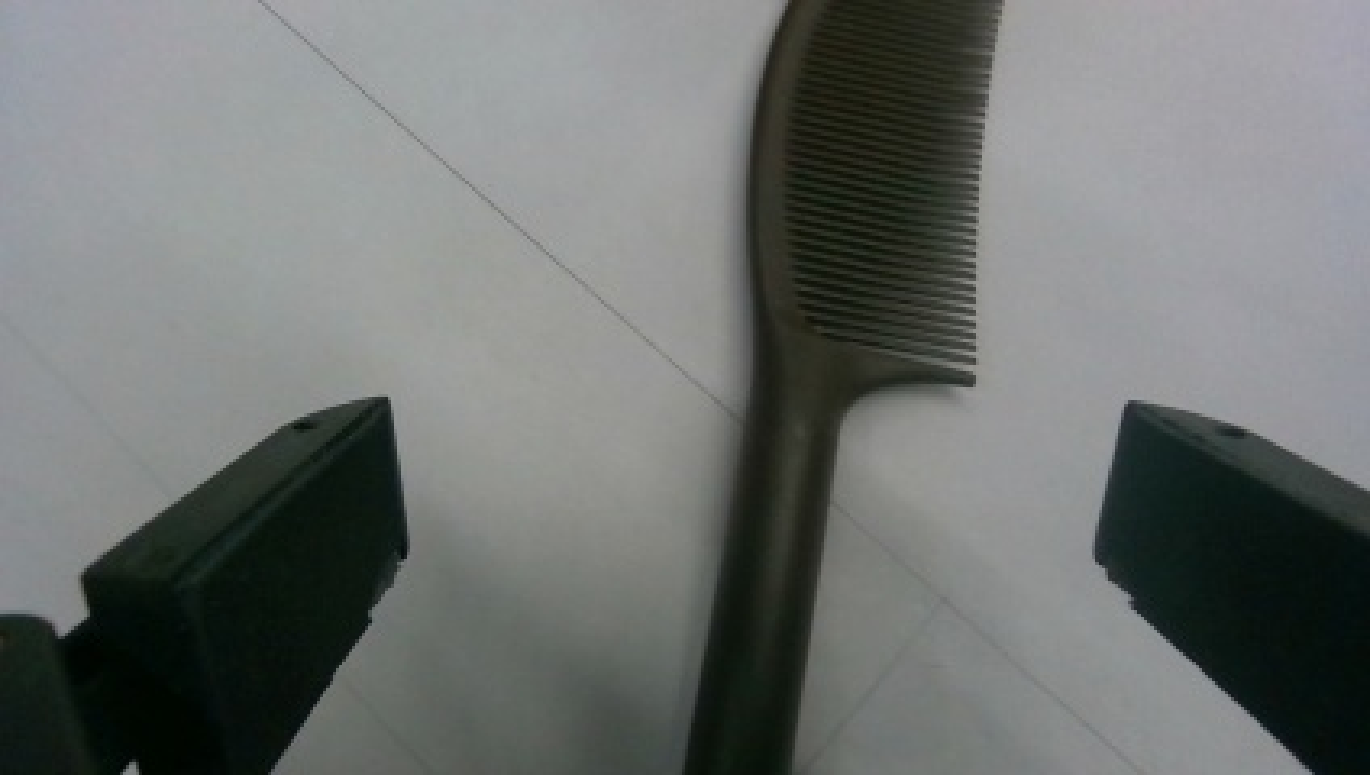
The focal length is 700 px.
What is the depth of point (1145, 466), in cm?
8.0
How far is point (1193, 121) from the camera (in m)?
0.16
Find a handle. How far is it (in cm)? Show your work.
Pixel: (773, 550)
Edges: (721, 566), (816, 581)
Span in pixels = √((816 - 721)² + (581 - 566)²) = 96 px
Real span ≈ 1.8 cm
Depth = focal length · real span / span in pixels = 700 · 1.8 / 96 = 13.1 cm
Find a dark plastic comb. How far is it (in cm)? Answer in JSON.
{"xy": [867, 137], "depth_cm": 15.7}
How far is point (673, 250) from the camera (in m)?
0.15
